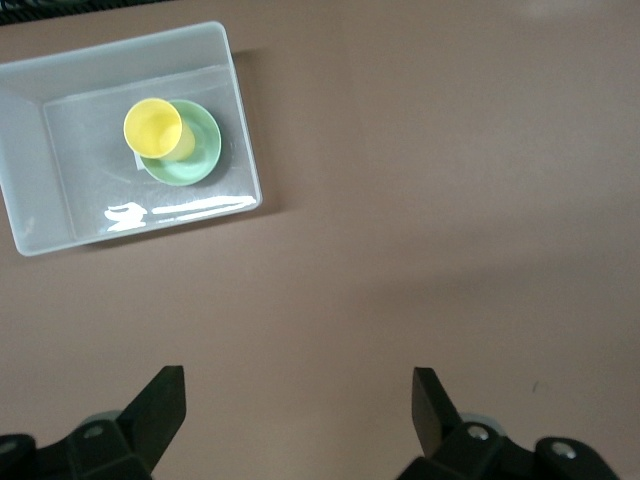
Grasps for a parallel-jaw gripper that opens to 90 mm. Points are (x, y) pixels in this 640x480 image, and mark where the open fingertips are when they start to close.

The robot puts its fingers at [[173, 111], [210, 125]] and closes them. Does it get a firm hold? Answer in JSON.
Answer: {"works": false, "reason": "blocked"}

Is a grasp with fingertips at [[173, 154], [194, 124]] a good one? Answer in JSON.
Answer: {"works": false, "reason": "finger_hits_object"}

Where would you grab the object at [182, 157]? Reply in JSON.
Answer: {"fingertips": [[168, 129], [194, 158]]}

